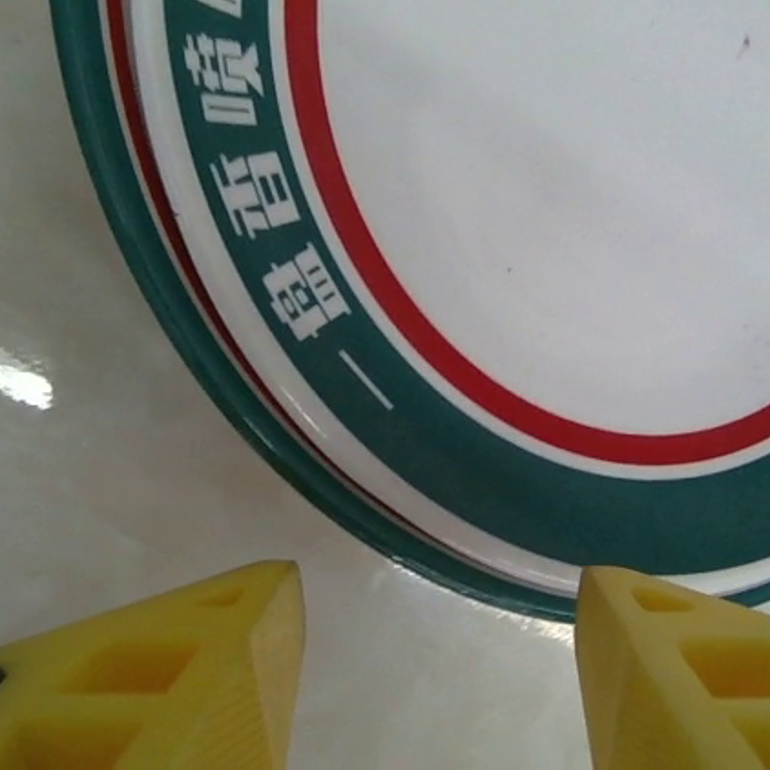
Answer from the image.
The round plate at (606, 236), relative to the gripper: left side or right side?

Right.

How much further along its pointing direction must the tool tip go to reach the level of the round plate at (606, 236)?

6.3 cm.

